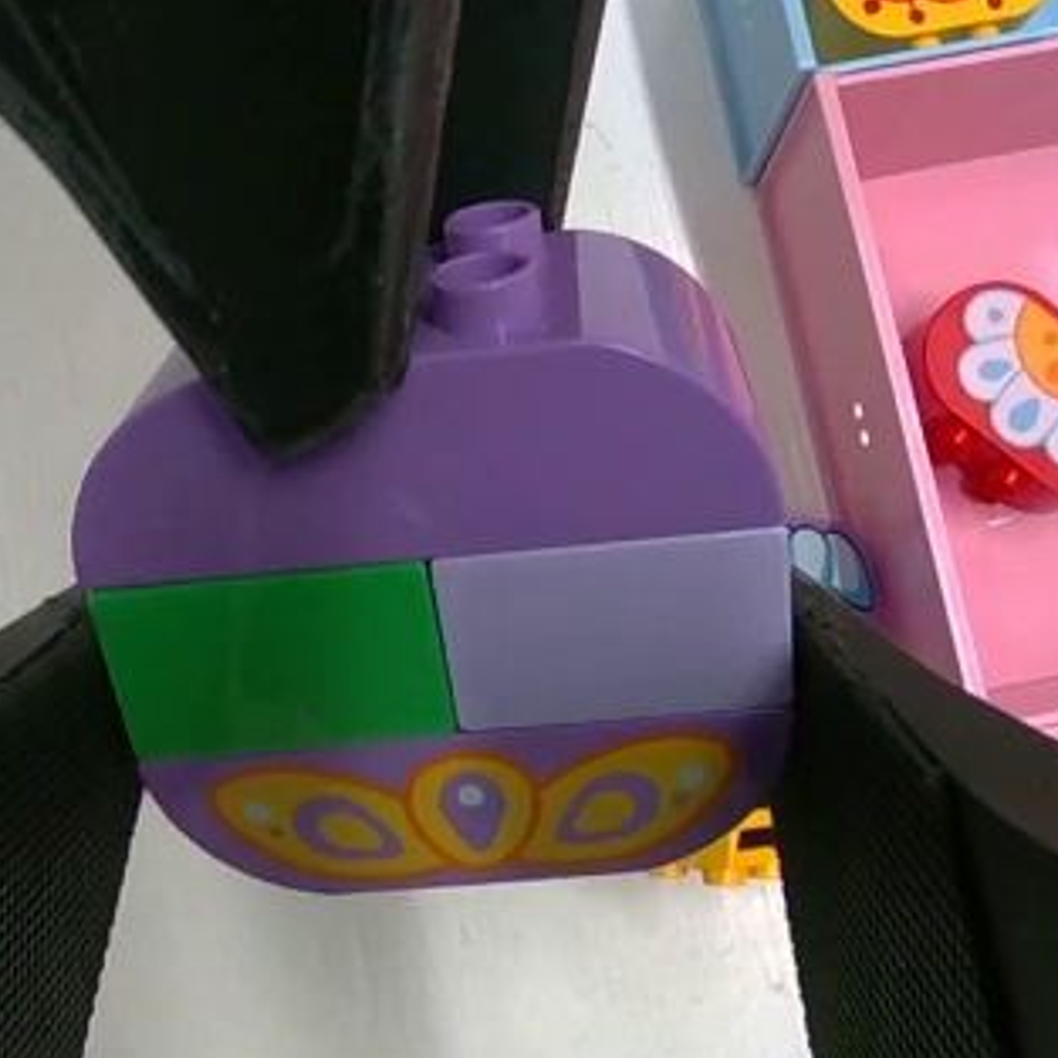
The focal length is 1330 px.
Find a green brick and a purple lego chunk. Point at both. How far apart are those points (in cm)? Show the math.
Green brick: pixel (292, 660), depth ≈ 11.9 cm
Purple lego chunk: pixel (660, 627), depth ≈ 11.8 cm
Difference in the image plane ≈ 3.3 cm
Depth difference = 11.9 − 11.8 = 0.1 cm
Distance = √(difference in the image plane² + depth difference²) = √(3.3² + 0.1²) = 3.3 cm
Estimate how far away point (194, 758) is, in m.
0.12
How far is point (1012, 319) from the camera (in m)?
0.33
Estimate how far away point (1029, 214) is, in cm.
36.6
